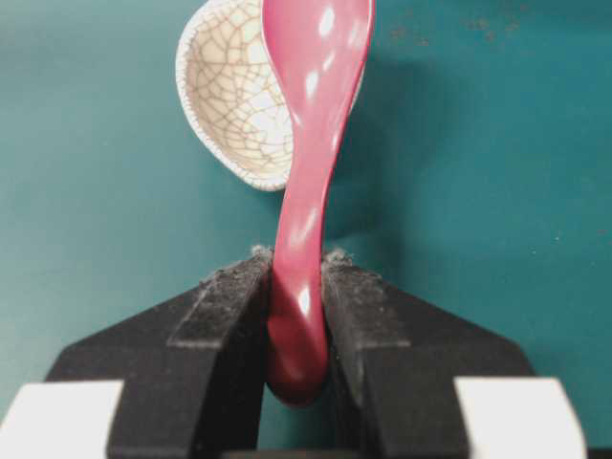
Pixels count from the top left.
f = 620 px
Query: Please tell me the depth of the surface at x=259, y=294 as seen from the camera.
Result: I'd estimate 12.2 cm.
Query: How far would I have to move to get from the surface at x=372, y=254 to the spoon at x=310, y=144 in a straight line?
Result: Straight line: 5.1 cm.
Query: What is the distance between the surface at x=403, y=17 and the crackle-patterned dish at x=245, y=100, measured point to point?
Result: I get 8.0 cm.
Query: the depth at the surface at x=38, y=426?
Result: Close to 7.5 cm.
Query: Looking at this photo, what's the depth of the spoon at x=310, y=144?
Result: About 16.1 cm.
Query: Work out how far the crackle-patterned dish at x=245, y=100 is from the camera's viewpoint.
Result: Around 22.0 cm.
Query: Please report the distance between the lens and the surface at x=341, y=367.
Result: The camera is 11.8 cm from the surface at x=341, y=367.
